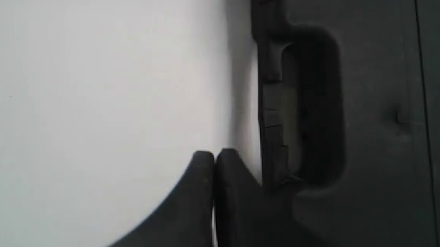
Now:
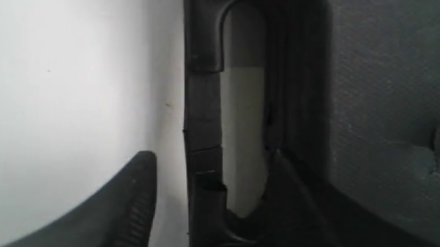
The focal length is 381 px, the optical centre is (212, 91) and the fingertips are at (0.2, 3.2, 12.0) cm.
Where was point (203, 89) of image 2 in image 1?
[271, 92]
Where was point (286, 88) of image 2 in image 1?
[316, 92]
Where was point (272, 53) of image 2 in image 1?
[305, 74]
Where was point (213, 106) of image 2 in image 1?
[277, 101]
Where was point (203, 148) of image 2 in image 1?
[272, 125]
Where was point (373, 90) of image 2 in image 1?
[364, 89]
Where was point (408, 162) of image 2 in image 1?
[385, 129]
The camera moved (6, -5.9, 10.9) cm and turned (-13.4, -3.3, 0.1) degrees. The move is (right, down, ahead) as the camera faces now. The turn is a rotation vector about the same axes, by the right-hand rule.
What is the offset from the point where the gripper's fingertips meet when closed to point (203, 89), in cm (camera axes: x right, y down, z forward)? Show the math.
In image 1: (271, 92)
Lens distortion: small
Corrected for the turn = (271, 92) rotated by (13.4, 3.3, -0.1) degrees = (296, 1)
Parallax in x = 296 - 203 = 93 px
Pixels from centre = 296 - 212 = 84 px
Depth = (focal length · move right - pixels from centre · move ahead) / parallax = (381 · 6 - 84 · 10.9) / 93 = (2286 - 915.6) / 93 = 1370.4 / 93 = 14.7 cm
Right of the camera = (x - centre x) · depth / focal length = (203 - 212) · 14.7 / 381 = -0.3 cm
Down from the camera = (y - centre y) · depth / focal length = (89 - 91) · 14.7 / 381 = -0.1 cm
From the fingertips = (right, down, depth) - fingertips = (-0.3, -0.1, 14.7) - (0.2, 3.2, 12.0) = (-0.5, -3.3, 2.7) cm
Between the fingers? no
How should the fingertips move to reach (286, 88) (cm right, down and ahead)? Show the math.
In image 1: (316, 92)
Lens distortion: small
Corrected for the turn = (316, 92) rotated by (13.4, 3.3, -0.1) degrees = (343, 0)
Parallax in y = 0 - 88 = -88 px
Pixels from centre = 0 - 91 = -91 px
Depth = (focal length · move down - pixels from centre · move ahead) / parallax = (381 · (-5.9) - (-91) · 10.9) / (-88) = (-2247.9 - (-991.9)) / (-88) = -1256 / (-88) = 14.3 cm
Right of the camera = (x - centre x) · depth / focal length = (286 - 212) · 14.3 / 381 = 2.8 cm
Down from the camera = (y - centre y) · depth / focal length = (88 - 91) · 14.3 / 381 = -0.1 cm
From the fingertips = (right, down, depth) - fingertips = (2.8, -0.1, 14.3) - (0.2, 3.2, 12.0) = (2.6, -3.3, 2.3) cm
Between the fingers? no
